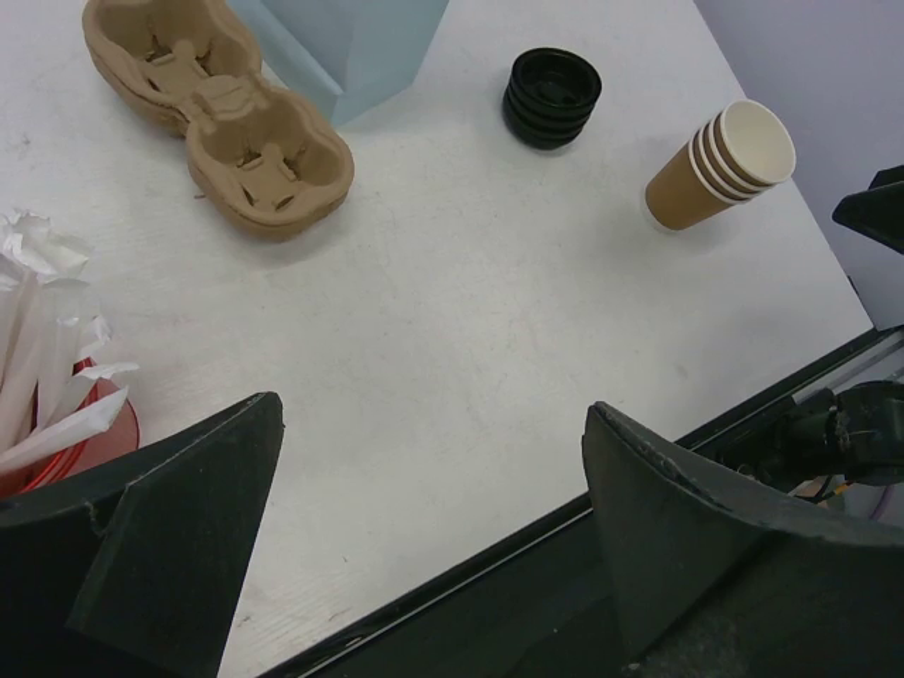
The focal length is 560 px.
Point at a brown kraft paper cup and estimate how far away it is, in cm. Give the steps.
Pixel: (680, 201)
Edges: (663, 168), (699, 221)
Apparent size = sqrt((699 - 663)^2 + (221 - 168)^2) = 64 px
Real size ≈ 6.6 cm
Depth = focal length * real size / apparent size = 560 * 6.6 / 64 = 57.8 cm
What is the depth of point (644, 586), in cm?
10.1
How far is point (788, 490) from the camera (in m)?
0.561
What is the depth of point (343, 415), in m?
0.432
